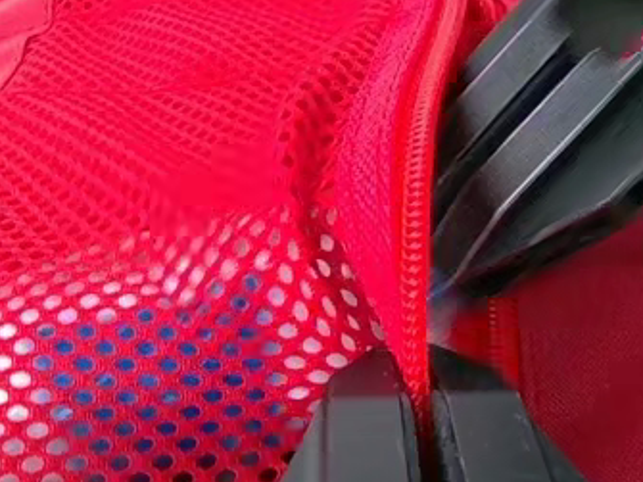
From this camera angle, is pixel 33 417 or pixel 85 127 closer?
pixel 33 417

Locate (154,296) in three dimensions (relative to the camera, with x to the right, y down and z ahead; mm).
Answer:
(-27, 9, 122)

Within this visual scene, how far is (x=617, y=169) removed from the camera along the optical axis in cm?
10.4

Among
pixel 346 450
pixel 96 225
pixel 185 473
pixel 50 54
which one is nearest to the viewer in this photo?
pixel 346 450

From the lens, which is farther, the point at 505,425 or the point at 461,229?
the point at 461,229

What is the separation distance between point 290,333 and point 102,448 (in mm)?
32

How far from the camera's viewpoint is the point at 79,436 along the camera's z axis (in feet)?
0.361

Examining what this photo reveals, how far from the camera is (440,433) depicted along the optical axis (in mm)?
70

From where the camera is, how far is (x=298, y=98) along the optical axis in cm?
14.3

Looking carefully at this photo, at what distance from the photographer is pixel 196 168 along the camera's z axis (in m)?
0.141

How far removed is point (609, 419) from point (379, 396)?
6.6 cm

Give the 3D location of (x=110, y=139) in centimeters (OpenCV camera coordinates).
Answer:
(-4.3, -2.0, 15.6)

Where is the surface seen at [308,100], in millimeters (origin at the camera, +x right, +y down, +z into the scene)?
(-2, -25, 142)

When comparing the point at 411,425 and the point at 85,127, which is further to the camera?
the point at 85,127

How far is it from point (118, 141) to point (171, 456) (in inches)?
2.87

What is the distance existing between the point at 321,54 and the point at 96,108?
0.168 feet

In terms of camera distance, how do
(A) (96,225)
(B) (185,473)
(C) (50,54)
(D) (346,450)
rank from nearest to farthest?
(D) (346,450) → (B) (185,473) → (A) (96,225) → (C) (50,54)

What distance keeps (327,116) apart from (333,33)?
2.8 centimetres

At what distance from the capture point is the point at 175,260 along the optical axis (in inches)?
4.95

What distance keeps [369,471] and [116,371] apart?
63 millimetres

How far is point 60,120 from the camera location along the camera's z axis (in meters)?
0.166

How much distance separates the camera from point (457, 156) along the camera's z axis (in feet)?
0.387

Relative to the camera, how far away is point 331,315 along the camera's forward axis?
0.368 ft
